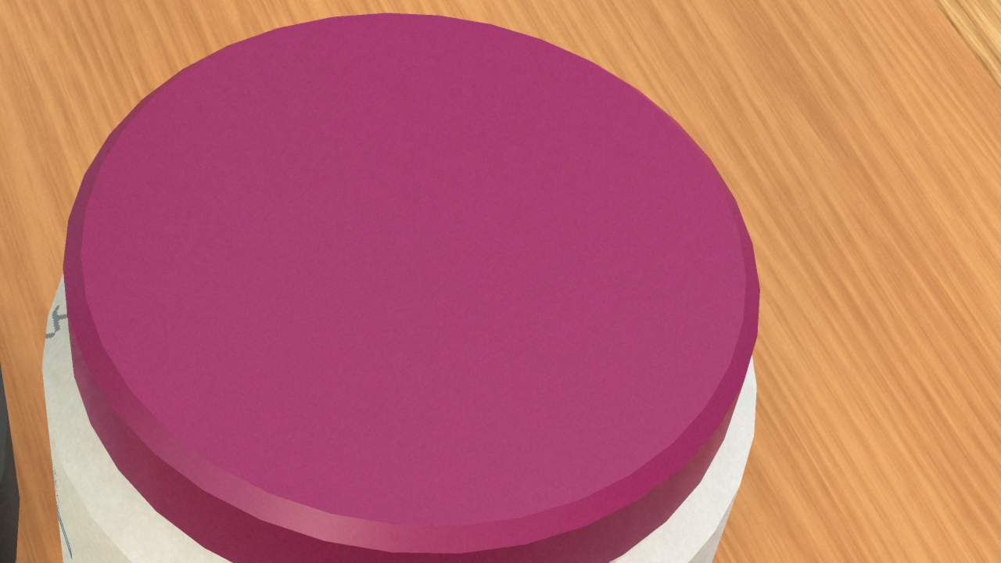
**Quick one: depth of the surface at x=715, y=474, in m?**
0.231

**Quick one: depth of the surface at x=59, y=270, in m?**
0.394

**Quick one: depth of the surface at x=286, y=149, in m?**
0.231

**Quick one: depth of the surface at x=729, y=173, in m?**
0.430

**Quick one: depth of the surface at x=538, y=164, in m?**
0.234

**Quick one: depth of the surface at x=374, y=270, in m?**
0.222

